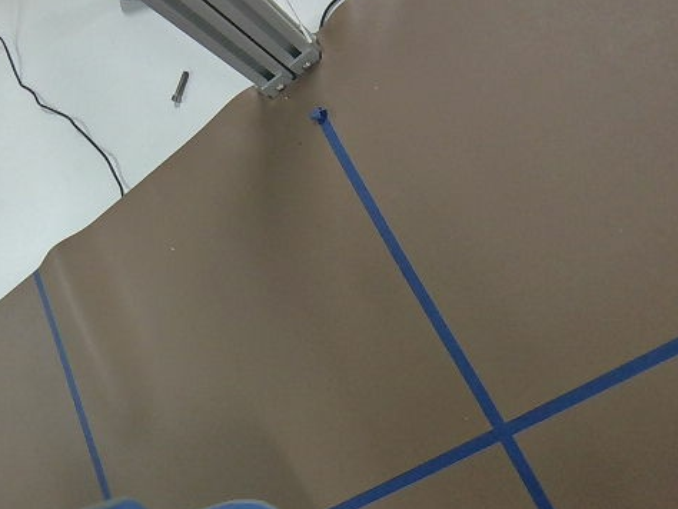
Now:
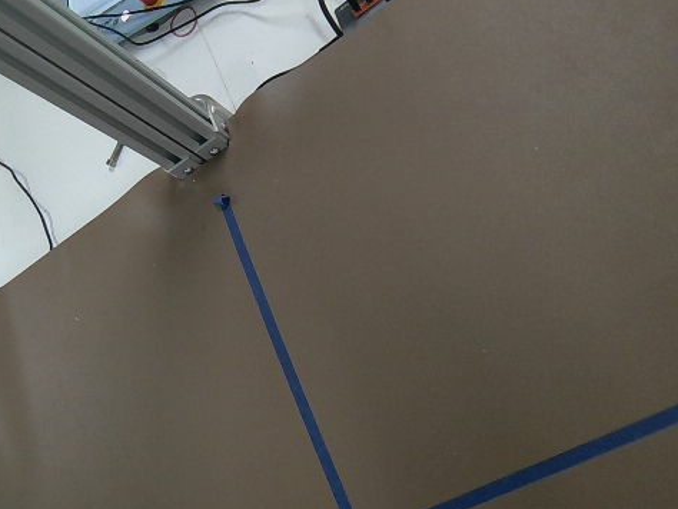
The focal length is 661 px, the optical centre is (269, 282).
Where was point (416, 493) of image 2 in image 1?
[559, 377]
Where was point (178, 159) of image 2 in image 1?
[271, 75]
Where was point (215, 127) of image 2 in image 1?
[308, 39]
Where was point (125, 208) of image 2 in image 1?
[212, 134]
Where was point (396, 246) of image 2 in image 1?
[515, 139]
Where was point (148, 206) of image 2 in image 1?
[240, 127]
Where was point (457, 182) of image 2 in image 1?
[575, 68]
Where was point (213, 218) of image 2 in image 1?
[311, 132]
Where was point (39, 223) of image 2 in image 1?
[105, 167]
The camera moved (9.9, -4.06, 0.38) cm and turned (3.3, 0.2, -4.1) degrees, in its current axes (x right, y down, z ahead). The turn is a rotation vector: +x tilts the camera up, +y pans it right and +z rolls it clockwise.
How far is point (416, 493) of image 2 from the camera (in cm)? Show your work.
Same point in image 1: (559, 377)
Lens distortion: small
With the camera's turn undone = (559, 377) rotated by (-3.3, -0.2, 4.1) degrees = (550, 437)
Parallax in x = 550 − 416 = 134 px
Pixels from centre = 550 − 269 = 281 px
Depth = (focal length × move right − pixels from centre × move ahead) ÷ parallax = (661 × 9.9 − 281 × 0.38) ÷ 134 = (6543.9 − 106.78) ÷ 134 = 6437.12 ÷ 134 = 48.0 cm
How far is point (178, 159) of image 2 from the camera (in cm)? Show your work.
Same point in image 1: (271, 75)
Lens distortion: small
With the camera's turn undone = (271, 75) rotated by (-3.3, -0.2, 4.1) degrees = (282, 117)
Parallax in x = 282 − 178 = 104 px
Pixels from centre = 282 − 269 = 13 px
Depth = (focal length × move right − pixels from centre × move ahead) ÷ parallax = (661 × 9.9 − 13 × 0.38) ÷ 104 = (6543.9 − 4.94) ÷ 104 = 6538.96 ÷ 104 = 62.9 cm
